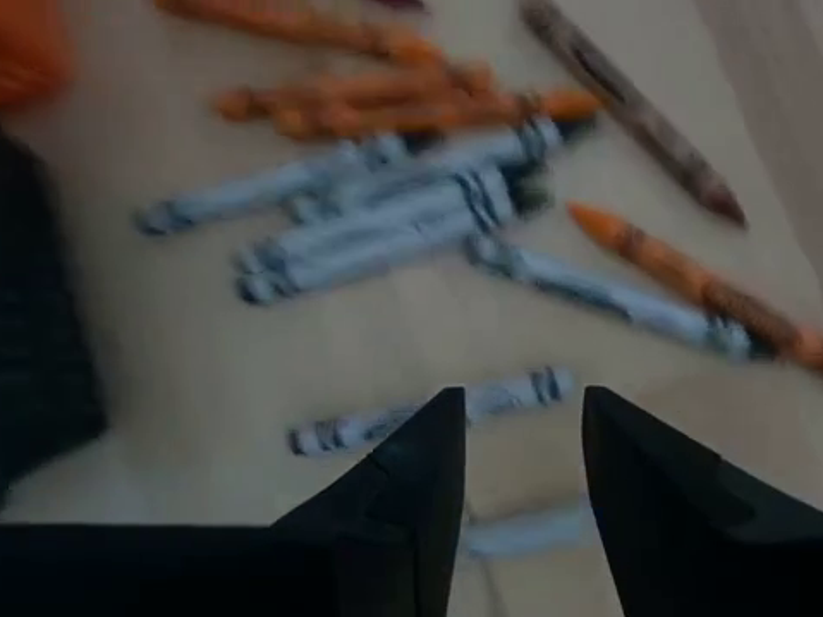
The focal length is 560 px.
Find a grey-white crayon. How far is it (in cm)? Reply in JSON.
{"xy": [234, 198], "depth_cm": 16.1}
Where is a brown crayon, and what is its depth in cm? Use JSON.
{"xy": [643, 119], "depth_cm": 15.8}
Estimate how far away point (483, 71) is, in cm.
16.0
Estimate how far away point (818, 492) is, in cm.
14.9
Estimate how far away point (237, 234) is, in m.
0.17
